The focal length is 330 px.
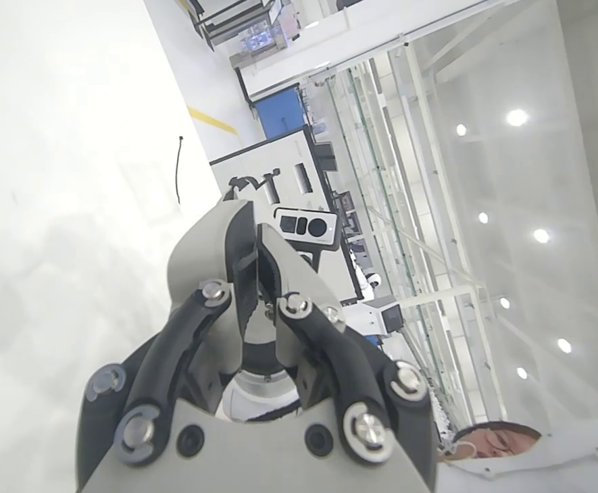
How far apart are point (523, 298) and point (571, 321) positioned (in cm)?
60.9

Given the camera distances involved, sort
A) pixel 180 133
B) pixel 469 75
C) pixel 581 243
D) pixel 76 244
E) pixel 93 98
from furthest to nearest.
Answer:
1. pixel 469 75
2. pixel 581 243
3. pixel 180 133
4. pixel 93 98
5. pixel 76 244

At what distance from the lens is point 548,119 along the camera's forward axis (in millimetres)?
2992

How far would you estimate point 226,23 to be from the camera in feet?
9.714

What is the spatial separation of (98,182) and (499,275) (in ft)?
16.446

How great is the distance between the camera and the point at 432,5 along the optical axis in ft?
9.083

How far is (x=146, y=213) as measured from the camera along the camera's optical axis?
317 millimetres

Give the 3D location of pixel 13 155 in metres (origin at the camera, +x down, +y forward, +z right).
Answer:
(-0.062, 0.180, -0.197)

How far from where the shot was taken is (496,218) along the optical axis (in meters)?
4.082

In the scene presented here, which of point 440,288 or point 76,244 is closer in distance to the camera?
point 76,244

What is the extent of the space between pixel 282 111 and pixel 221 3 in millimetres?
1665

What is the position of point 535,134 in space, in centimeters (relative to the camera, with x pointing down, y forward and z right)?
(-110.0, 316.9, 225.0)

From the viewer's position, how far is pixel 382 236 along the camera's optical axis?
5.352 m

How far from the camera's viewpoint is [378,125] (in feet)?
15.924

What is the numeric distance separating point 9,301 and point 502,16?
4.224 m

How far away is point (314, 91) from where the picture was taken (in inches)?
187.91

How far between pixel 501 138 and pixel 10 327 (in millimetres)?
4340

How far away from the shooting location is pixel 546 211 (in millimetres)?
3387

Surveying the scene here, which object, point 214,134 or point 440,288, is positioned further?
point 440,288

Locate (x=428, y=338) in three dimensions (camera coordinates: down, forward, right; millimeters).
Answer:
(1453, 5371, 2039)

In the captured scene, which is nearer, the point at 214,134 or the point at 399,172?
the point at 214,134

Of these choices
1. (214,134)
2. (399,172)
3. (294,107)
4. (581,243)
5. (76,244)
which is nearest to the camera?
(76,244)

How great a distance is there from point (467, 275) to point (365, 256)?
1.464 metres
